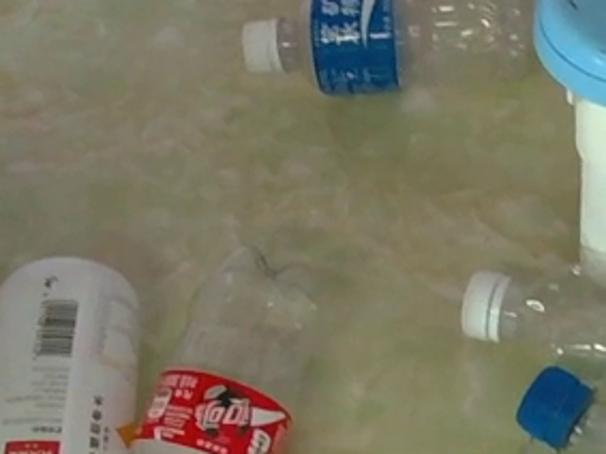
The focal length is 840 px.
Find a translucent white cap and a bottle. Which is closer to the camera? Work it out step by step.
Translucent white cap: at (482, 303), depth ≈ 38.0 cm
Bottle: at (429, 28), depth ≈ 46.3 cm
Compare the depths: 38.0 < 46.3
Answer: translucent white cap
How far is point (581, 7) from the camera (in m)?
0.27
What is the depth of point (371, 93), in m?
0.50
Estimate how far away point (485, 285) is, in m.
0.38
